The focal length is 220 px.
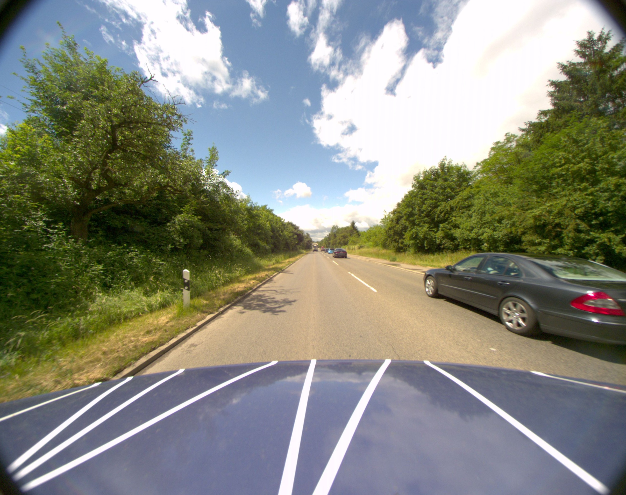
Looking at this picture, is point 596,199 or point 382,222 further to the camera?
point 382,222

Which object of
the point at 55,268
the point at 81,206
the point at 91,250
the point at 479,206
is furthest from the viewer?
the point at 479,206

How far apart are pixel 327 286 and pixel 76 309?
24.9 ft

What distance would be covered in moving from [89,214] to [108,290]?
312 centimetres

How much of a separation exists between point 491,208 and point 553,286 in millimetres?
16470

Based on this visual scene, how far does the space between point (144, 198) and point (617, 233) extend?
19552 mm

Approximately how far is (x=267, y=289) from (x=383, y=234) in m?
33.8

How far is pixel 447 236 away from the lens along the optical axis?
870 inches

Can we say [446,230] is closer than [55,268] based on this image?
No

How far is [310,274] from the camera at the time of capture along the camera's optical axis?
13.4m

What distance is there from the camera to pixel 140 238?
32.8 ft

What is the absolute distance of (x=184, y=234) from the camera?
11.1 meters

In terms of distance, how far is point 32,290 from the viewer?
480cm

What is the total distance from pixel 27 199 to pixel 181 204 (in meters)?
5.28

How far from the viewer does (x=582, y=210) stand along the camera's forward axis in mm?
9833

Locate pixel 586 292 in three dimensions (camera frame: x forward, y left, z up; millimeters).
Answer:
(2895, -3579, -553)

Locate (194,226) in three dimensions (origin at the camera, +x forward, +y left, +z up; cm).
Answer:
(1209, 659, 129)

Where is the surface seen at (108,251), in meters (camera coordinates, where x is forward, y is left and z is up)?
(8.03, 7.52, -0.07)

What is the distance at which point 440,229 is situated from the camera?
20.5 meters

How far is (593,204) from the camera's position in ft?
30.5

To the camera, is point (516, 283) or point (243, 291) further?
point (243, 291)

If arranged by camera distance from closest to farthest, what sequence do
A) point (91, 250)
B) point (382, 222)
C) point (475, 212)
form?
1. point (91, 250)
2. point (475, 212)
3. point (382, 222)

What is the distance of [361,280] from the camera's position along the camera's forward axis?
10.8 m
